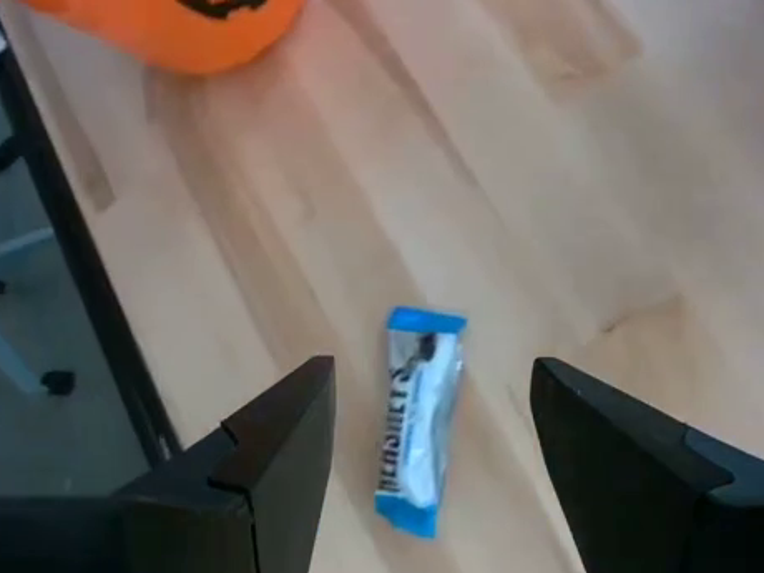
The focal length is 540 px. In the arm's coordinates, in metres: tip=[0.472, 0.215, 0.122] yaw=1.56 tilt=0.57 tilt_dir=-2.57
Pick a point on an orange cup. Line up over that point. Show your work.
Orange cup: at (191, 35)
Where the gripper would land: (522, 369)
Offset right in the picture ≈ -0.123 m
Offset up in the picture ≈ 0.138 m
Picture right, in the arm's axes = (cos(yaw), sin(yaw)) = (cos(1.56), sin(1.56)) = (0.011, 1.000)
Picture up, in the arm's axes = (-sin(yaw), cos(yaw)) = (-1.000, 0.011)
Move = offset right × picture right + offset up × picture up = -0.123 × (0.011, 1.000) + 0.138 × (-1.000, 0.011) = (-0.139, -0.121) m
New position = tip + move = (0.472, 0.215) + (-0.139, -0.121) = (0.333, 0.094) m
Length of the move = √((-0.139)² + (-0.121)²) = 0.184 m
Lined up to begin with (within 0.02 m)? 0.184 ≥ 0.02, so no
